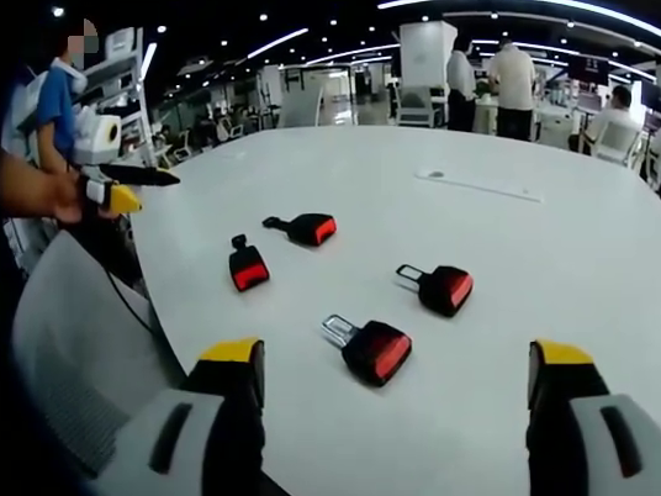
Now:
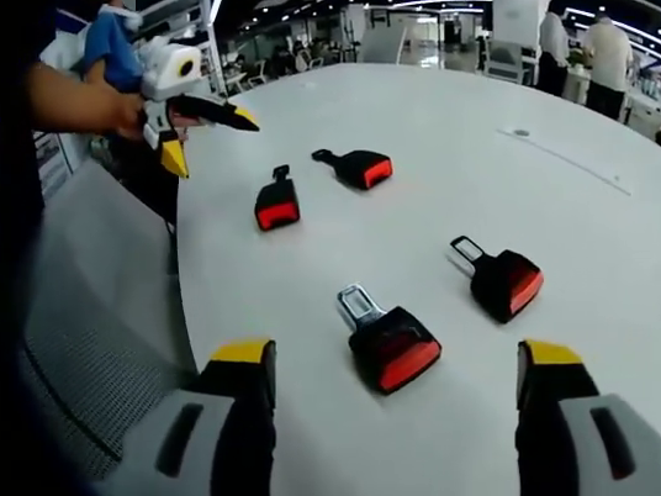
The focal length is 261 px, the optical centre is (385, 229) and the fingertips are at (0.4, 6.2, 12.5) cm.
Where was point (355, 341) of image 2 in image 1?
[347, 350]
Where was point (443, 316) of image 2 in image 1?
[403, 322]
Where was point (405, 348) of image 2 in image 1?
[386, 346]
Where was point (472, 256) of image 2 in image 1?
[415, 276]
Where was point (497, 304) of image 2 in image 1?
[441, 303]
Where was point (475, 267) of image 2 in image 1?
[419, 283]
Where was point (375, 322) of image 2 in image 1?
[358, 333]
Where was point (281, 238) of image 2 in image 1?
[257, 295]
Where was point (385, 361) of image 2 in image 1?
[373, 356]
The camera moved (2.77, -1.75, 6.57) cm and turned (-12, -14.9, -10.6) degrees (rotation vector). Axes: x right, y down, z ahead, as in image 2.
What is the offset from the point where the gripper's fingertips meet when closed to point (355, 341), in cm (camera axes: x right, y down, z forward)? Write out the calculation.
In image 1: (347, 350)
Lens distortion: too large to triangulate
Estimated depth ~ 16.0 cm
Right of the camera ~ -2.0 cm
Down from the camera ~ 7.3 cm
Offset = (right, down, depth) - fingertips = (-2.0, 7.3, 16.0) - (0.4, 6.2, 12.5) = (-2.4, 1.1, 3.5) cm
Would closing now pinch that exact spot? no
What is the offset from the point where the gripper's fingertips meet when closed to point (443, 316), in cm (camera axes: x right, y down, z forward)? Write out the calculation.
In image 1: (403, 322)
Lens distortion: small
With the camera's turn undone = (403, 322) rotated by (12, 14.9, 10.6) degrees = (458, 275)
Parallax in y = 275 - 316 = -41 px
Pixels from centre = 275 - 229 = 46 px
Depth = (focal length * move down - pixels from centre * move ahead) / parallax = (261 * (-1.75) - 46 * 6.57) / (-41) = (-456.75 - 302.22) / (-41) = -758.97 / (-41) = 18.5 cm
Right of the camera ~ 4.3 cm
Down from the camera ~ 6.5 cm
Offset = (right, down, depth) - fingertips = (4.3, 6.5, 18.5) - (0.4, 6.2, 12.5) = (3.9, 0.3, 6.0) cm
Would closing now pinch that exact spot? no
